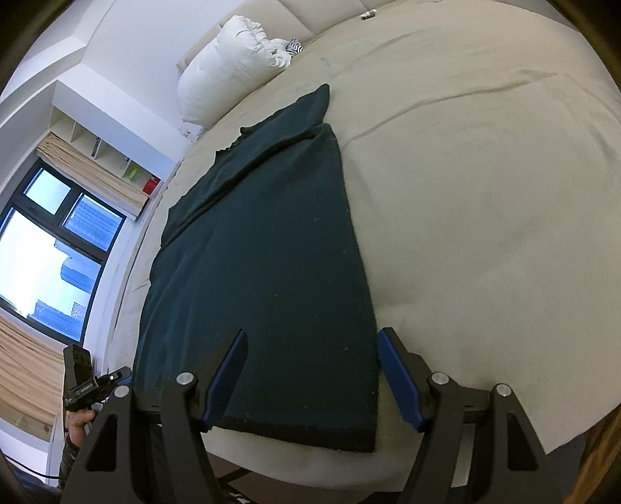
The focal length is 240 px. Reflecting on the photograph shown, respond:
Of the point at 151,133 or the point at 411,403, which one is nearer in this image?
the point at 411,403

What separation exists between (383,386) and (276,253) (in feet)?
0.43

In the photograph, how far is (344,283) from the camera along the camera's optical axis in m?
0.14

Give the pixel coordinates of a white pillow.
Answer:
(233, 62)

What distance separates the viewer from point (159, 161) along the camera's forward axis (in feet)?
5.66

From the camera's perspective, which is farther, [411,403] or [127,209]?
[127,209]

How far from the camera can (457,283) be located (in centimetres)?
10.1

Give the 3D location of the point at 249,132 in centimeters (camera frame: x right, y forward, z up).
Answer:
(-13.0, 44.2, 29.4)

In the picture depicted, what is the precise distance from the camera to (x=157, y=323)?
11.96 inches

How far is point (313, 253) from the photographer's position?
0.561ft

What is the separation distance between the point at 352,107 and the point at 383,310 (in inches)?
9.87

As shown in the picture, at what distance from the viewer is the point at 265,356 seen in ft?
0.52

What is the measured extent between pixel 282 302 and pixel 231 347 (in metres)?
0.08

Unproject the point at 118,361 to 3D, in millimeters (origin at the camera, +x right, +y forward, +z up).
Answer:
(-481, 423, -231)

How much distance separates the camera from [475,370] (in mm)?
80

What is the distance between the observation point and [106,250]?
6.048ft

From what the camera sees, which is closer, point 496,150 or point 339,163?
point 496,150

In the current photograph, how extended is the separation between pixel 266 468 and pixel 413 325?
0.13 metres
